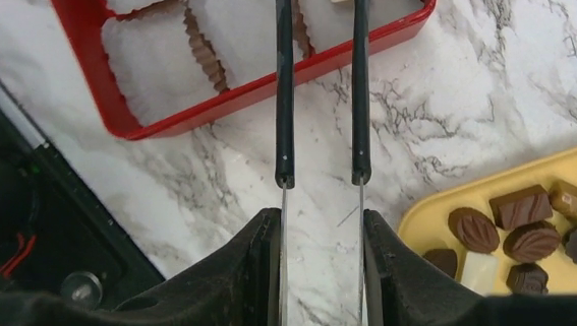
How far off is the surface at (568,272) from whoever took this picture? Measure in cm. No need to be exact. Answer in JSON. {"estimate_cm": 28}
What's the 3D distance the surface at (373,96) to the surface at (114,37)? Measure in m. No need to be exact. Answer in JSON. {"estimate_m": 0.18}
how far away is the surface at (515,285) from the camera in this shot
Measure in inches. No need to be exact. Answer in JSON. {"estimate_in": 11}
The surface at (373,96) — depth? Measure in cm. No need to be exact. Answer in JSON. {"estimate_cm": 29}
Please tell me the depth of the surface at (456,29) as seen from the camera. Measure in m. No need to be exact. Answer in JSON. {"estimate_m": 0.28}
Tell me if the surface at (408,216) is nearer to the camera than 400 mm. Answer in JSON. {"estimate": true}
